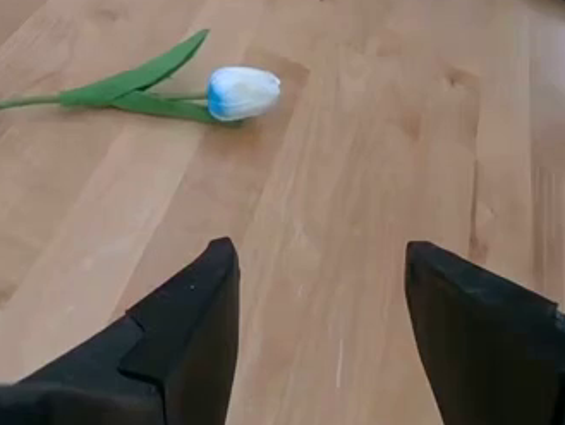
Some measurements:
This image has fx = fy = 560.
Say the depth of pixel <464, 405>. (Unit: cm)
About 8.4 centimeters
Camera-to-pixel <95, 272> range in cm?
About 28.7 centimeters
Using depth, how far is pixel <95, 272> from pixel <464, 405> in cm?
About 23.7 centimeters
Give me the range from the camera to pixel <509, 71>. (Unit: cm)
About 50.3 centimeters
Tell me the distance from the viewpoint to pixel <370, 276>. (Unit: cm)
About 33.9 centimeters
